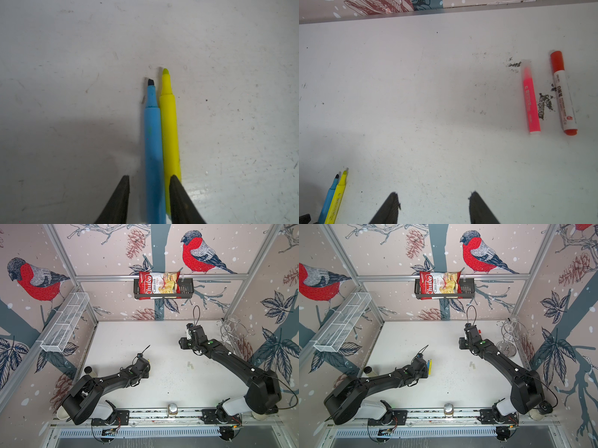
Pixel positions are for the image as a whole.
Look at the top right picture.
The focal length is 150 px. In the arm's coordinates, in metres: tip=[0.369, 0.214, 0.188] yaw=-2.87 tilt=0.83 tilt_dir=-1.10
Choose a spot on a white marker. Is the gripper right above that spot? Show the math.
White marker: at (564, 96)
Going straight down, the gripper lands at: (453, 181)
Error right in the picture ~ 0.194 m
Error up in the picture ~ 0.125 m
Picture right, in the arm's axes = (cos(yaw), sin(yaw)) = (cos(-2.87), sin(-2.87)) = (-0.963, -0.268)
Picture up, in the arm's axes = (-sin(yaw), cos(yaw)) = (0.268, -0.963)
Move = error right * picture right + error up * picture up = 0.194 * (-0.963, -0.268) + 0.125 * (0.268, -0.963) = (-0.153, -0.172) m
Target = tip + move = (0.369, 0.214) + (-0.153, -0.172) = (0.216, 0.042) m
Length of the move = sqrt((-0.153)**2 + (-0.172)**2) = 0.230 m
Lined up (within 0.02 m)? 0.230 >= 0.02, so no
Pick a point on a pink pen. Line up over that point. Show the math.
Pink pen: at (531, 101)
Going straight down, the gripper lands at: (453, 181)
Error right in the picture ~ 0.142 m
Error up in the picture ~ 0.122 m
Picture right, in the arm's axes = (cos(yaw), sin(yaw)) = (cos(-2.87), sin(-2.87)) = (-0.963, -0.268)
Picture up, in the arm's axes = (-sin(yaw), cos(yaw)) = (0.268, -0.963)
Move = error right * picture right + error up * picture up = 0.142 * (-0.963, -0.268) + 0.122 * (0.268, -0.963) = (-0.104, -0.156) m
Target = tip + move = (0.369, 0.214) + (-0.104, -0.156) = (0.265, 0.058) m
Length of the move = sqrt((-0.104)**2 + (-0.156)**2) = 0.187 m
Lined up already (within 0.02 m)? 0.187 >= 0.02, so no
